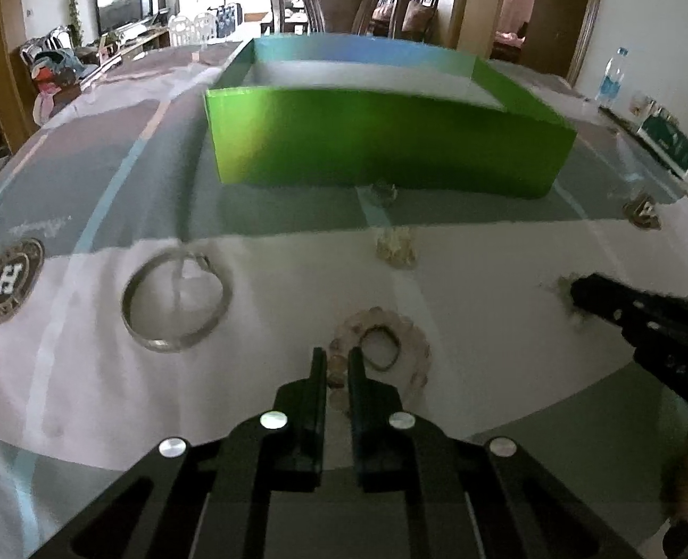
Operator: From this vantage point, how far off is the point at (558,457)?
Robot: 11.8 cm or so.
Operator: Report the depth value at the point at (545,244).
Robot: Maybe 21.3 cm.
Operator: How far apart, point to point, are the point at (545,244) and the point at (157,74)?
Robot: That's roughly 58.6 cm.
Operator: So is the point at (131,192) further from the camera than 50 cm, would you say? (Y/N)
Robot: N.
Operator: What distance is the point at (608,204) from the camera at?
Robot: 27.5 cm or so.
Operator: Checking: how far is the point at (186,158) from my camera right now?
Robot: It's about 23.3 cm away.
